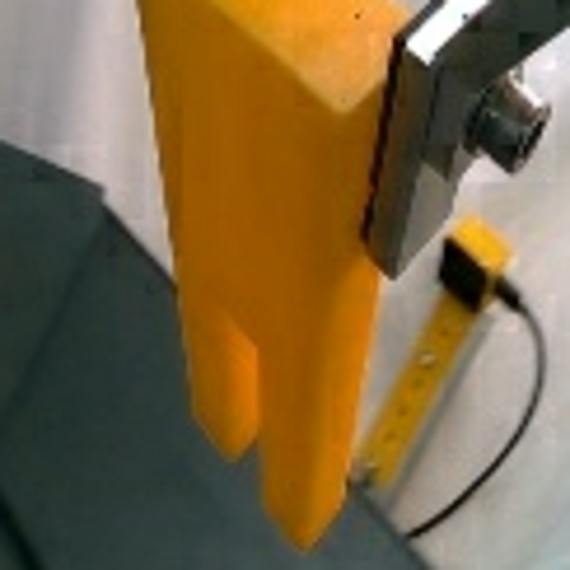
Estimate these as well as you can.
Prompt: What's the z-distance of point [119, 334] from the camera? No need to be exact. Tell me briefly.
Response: Estimated at 62 centimeters.

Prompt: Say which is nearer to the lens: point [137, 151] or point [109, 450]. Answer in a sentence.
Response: That would be point [109, 450].

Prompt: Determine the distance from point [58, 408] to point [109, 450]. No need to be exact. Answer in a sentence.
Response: It comes to 5 centimeters.

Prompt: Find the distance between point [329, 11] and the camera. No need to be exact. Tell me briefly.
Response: 12 centimeters, roughly.

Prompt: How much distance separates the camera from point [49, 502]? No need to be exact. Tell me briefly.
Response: Maybe 54 centimeters.

